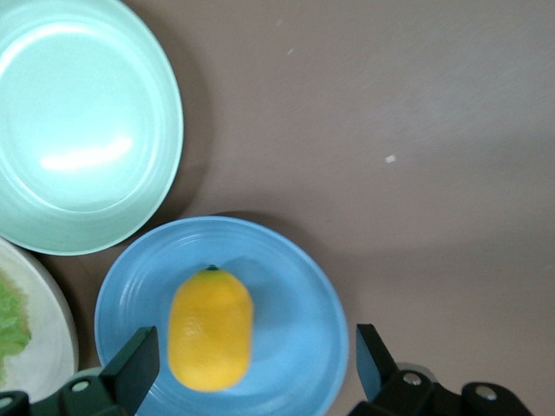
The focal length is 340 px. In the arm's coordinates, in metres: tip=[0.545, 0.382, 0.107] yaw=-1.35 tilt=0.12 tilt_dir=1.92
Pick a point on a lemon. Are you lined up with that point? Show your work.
Lemon: at (211, 328)
Going straight down, the gripper lands at: (279, 270)
Error right in the picture: about -0.040 m
Error up in the picture: about -0.025 m
Picture right, in the arm's axes = (cos(yaw), sin(yaw)) = (cos(-1.35), sin(-1.35)) = (0.219, -0.976)
Picture up, in the arm's axes = (-sin(yaw), cos(yaw)) = (0.976, 0.219)
Move = error right * picture right + error up * picture up = -0.040 * (0.219, -0.976) + (-0.025) * (0.976, 0.219) = (-0.033, 0.034) m
New position = tip + move = (0.545, 0.382) + (-0.033, 0.034) = (0.512, 0.416) m
Distance to move = sqrt((-0.033)^2 + 0.034^2) = 0.047 m
Lined up (within 0.02 m)? 0.047 >= 0.02, so no
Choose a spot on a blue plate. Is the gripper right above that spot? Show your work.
Blue plate: at (295, 286)
Going straight down, the gripper lands at: (279, 270)
Error right in the picture: about 0.012 m
Error up in the picture: about -0.014 m
Picture right, in the arm's axes = (cos(yaw), sin(yaw)) = (cos(-1.35), sin(-1.35)) = (0.219, -0.976)
Picture up, in the arm's axes = (-sin(yaw), cos(yaw)) = (0.976, 0.219)
Move = error right * picture right + error up * picture up = 0.012 * (0.219, -0.976) + (-0.014) * (0.976, 0.219) = (-0.011, -0.015) m
New position = tip + move = (0.545, 0.382) + (-0.011, -0.015) = (0.534, 0.367) m
Distance to move = sqrt((-0.011)^2 + (-0.015)^2) = 0.019 m
Lined up (within 0.02 m)? 0.019 < 0.02, so yes
